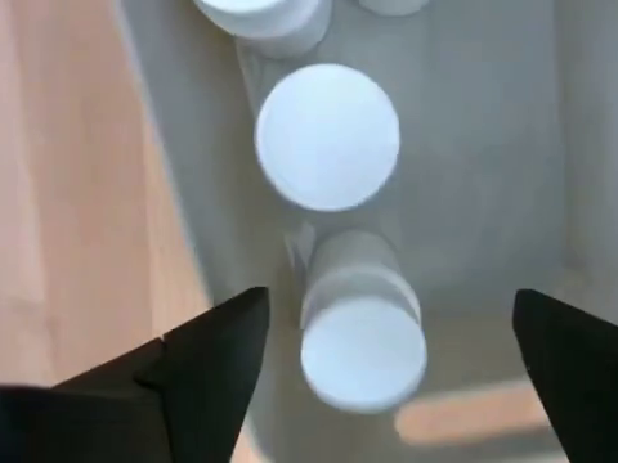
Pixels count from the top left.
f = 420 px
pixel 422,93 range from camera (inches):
7
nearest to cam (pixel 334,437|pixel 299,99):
pixel 299,99
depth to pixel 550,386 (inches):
3
